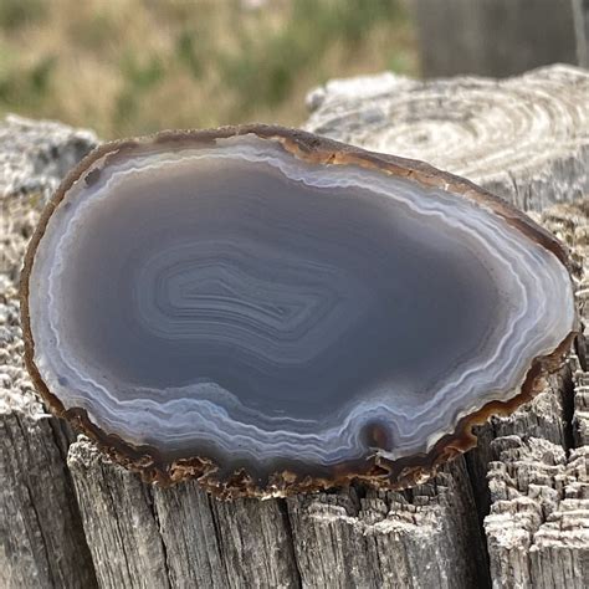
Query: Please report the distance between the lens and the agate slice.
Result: 23.2cm.
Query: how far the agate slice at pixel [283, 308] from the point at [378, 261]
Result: 1.7cm.
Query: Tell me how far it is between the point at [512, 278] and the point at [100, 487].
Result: 8.0cm.
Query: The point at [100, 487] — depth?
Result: 24.7cm.
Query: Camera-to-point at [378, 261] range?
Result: 22.9cm.
